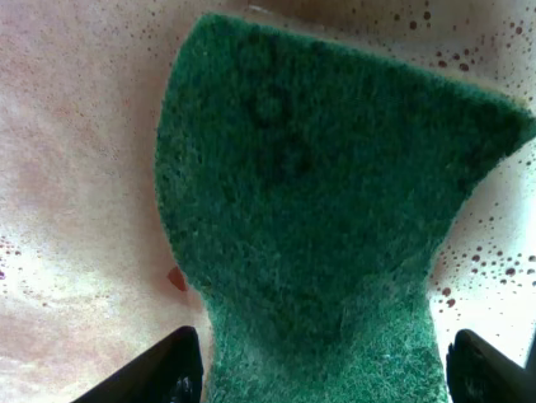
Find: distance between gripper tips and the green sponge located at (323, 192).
Approx. 0.039 m
